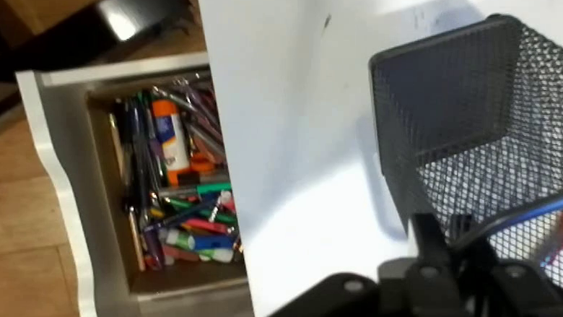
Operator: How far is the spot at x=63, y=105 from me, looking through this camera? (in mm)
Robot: 597 mm
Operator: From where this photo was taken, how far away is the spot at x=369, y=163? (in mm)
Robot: 300 mm
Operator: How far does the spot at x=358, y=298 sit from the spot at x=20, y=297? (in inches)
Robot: 45 in
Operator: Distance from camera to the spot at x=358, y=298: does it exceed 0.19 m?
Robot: no
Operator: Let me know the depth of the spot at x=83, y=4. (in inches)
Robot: 41 in
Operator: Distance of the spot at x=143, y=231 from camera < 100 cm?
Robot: yes
